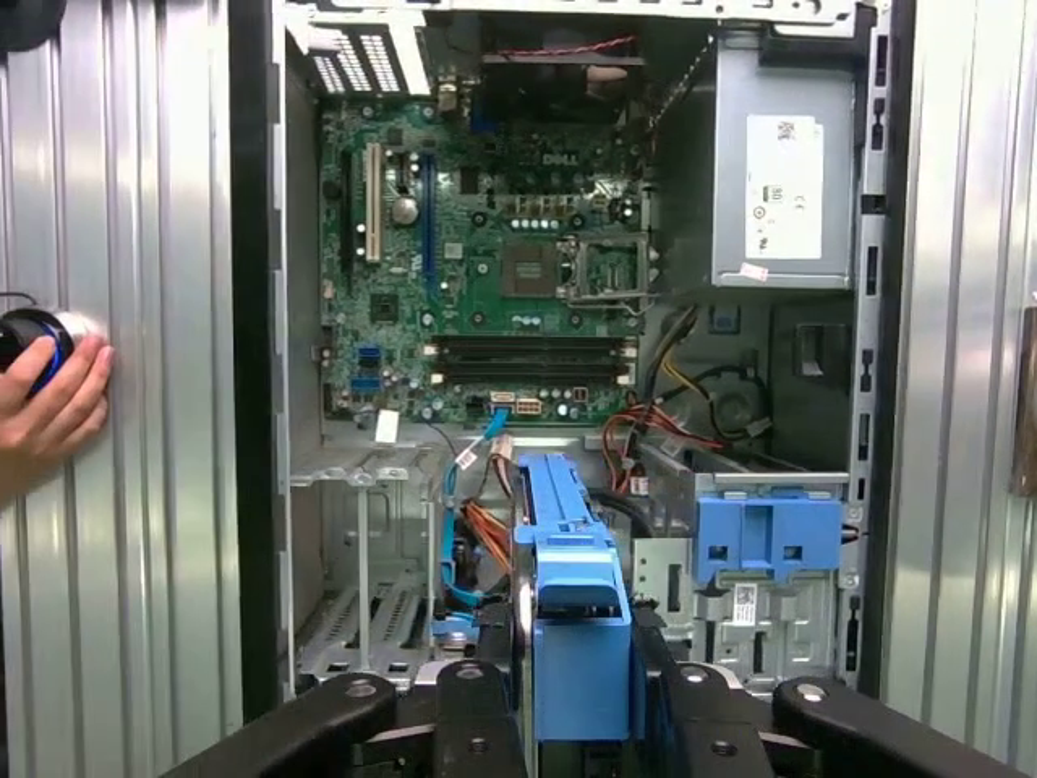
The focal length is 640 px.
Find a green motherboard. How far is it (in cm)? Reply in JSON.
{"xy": [488, 258], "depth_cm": 48.8}
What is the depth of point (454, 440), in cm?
49.9
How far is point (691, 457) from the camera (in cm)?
47.0
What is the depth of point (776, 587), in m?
0.36
